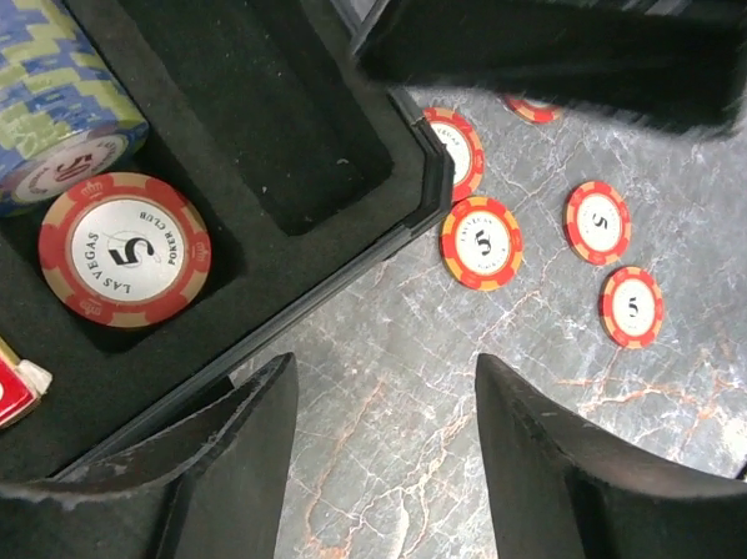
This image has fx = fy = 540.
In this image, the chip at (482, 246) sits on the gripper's right.
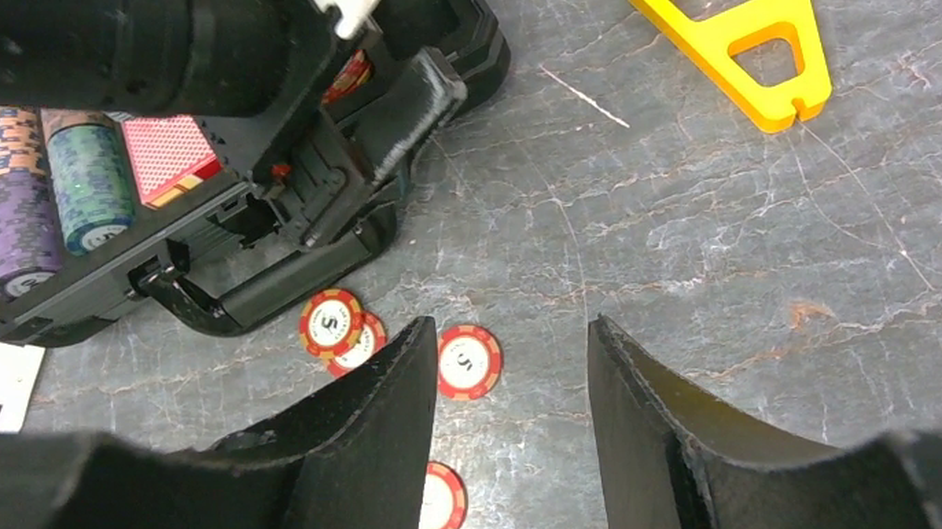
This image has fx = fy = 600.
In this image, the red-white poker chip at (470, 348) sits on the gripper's left.
